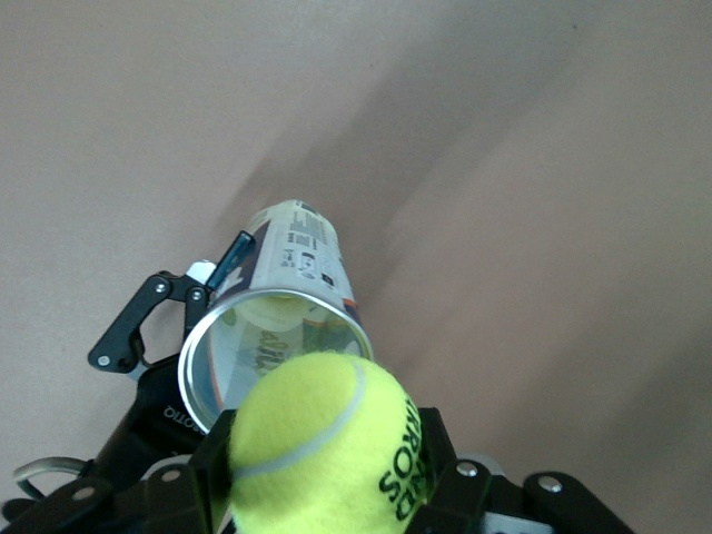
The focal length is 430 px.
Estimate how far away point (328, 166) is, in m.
0.348
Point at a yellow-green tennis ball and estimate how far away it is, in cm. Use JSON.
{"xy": [325, 436], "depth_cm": 12.8}
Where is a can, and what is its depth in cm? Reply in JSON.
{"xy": [283, 306], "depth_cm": 17.5}
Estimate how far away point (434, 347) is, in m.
0.421
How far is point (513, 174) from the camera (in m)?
0.373
